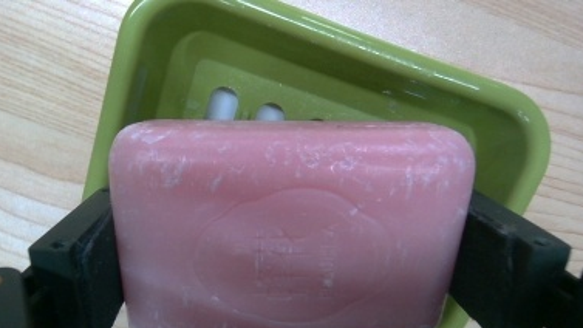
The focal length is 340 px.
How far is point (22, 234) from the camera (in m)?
0.137
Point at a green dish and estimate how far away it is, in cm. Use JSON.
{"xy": [506, 132], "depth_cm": 9.9}
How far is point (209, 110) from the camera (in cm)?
11.5
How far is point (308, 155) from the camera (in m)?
0.056
